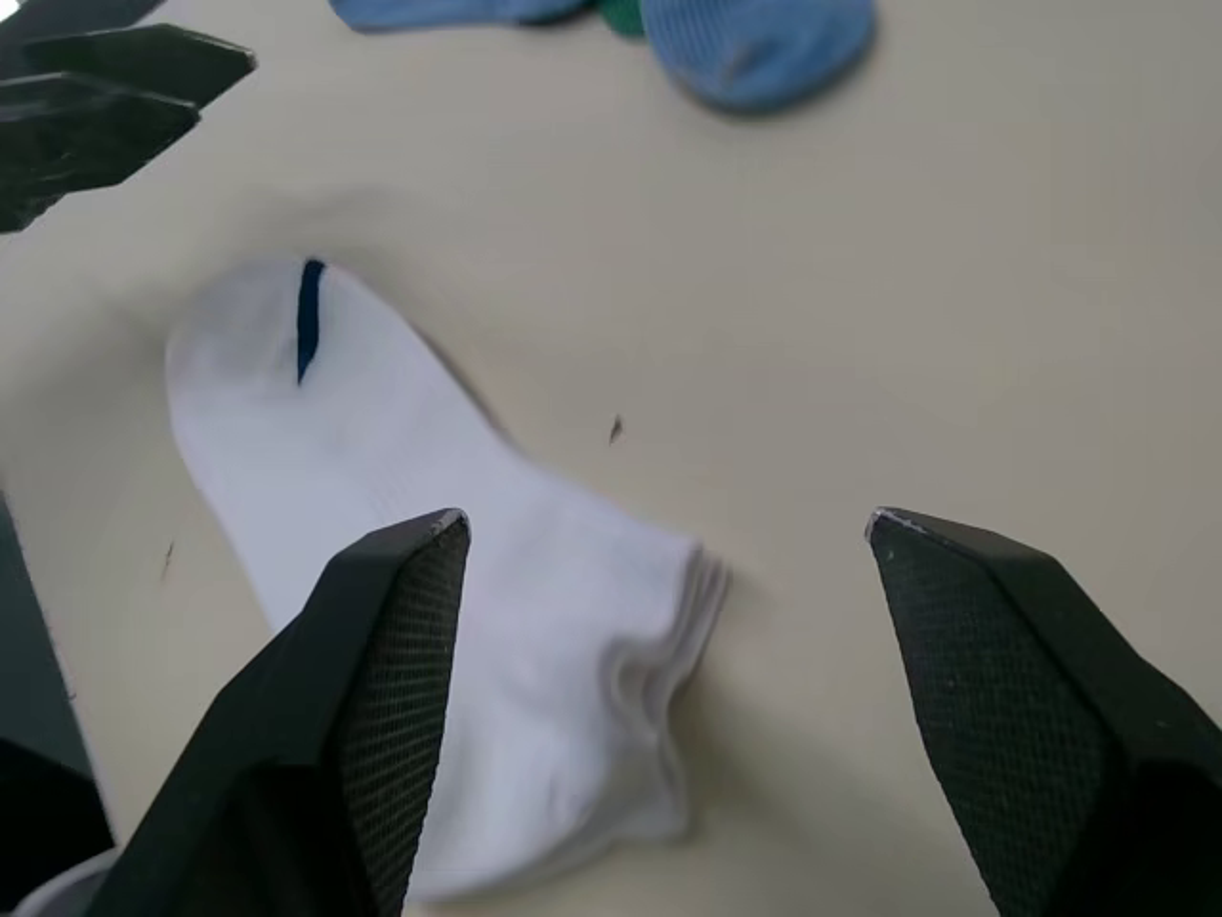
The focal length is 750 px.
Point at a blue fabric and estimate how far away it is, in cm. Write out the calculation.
Location: (749, 56)
Endpoints: (657, 55), (860, 55)
Span in pixels = 860 - 657 = 203 px
Physical span ≈ 7.1 cm
Distance from the camera = focal length · physical span / span in pixels = 750 · 7.1 / 203 = 26.2 cm
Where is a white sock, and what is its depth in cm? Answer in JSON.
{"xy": [592, 606], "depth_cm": 16.6}
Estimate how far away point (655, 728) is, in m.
0.149
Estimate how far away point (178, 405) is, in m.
0.272
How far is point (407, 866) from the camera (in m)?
0.074
